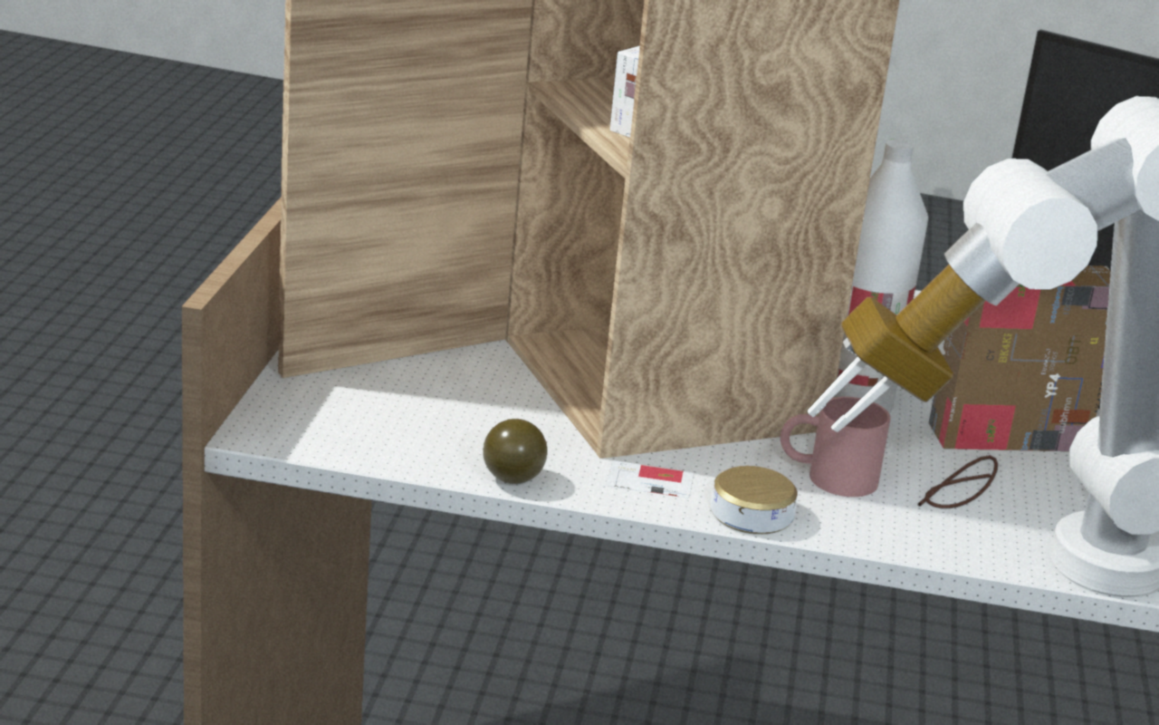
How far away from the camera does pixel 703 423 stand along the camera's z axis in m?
2.019

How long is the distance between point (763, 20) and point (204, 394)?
0.671m

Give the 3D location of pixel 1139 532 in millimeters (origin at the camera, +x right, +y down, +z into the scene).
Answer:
(538, 163, 1808)

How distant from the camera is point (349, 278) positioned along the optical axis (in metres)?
2.072

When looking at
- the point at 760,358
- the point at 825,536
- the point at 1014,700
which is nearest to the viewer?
the point at 825,536

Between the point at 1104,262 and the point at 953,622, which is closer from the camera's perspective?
the point at 1104,262

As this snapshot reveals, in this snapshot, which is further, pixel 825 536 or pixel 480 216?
pixel 480 216

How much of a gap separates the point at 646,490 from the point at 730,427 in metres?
0.152

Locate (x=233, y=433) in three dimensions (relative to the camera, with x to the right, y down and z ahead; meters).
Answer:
(-0.361, 0.074, 1.966)

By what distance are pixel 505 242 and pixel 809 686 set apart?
1.401 meters

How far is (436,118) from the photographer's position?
6.698 ft

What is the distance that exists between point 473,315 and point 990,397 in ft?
1.942

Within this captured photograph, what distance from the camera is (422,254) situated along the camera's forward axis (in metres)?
2.107

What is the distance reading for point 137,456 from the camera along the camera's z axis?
377.5cm

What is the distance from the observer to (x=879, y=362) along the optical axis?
5.487 ft

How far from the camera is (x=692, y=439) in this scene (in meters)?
2.022

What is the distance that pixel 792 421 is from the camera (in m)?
1.966
